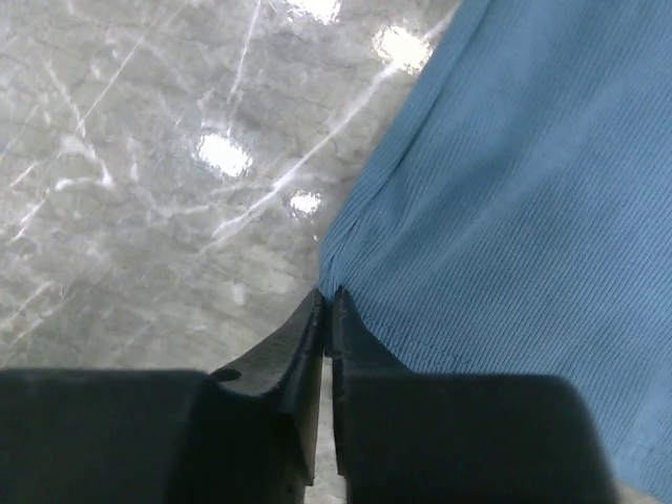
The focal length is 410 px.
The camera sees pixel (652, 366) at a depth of 0.142 m.
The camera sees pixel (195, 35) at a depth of 0.133 m.
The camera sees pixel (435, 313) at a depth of 0.146 m.
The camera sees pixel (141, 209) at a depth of 0.153 m.
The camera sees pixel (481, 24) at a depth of 0.120 m.
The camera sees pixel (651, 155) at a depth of 0.124 m.
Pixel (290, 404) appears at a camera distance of 0.065 m.
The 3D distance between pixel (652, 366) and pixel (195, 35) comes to 0.191 m.
